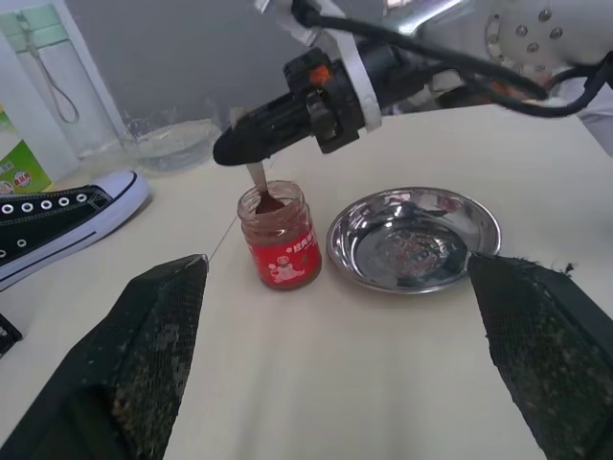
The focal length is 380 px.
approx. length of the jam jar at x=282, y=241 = 97 mm
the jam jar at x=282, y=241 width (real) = 54 mm
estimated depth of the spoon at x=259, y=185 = 297 mm
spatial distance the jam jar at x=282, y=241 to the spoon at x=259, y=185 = 47 mm
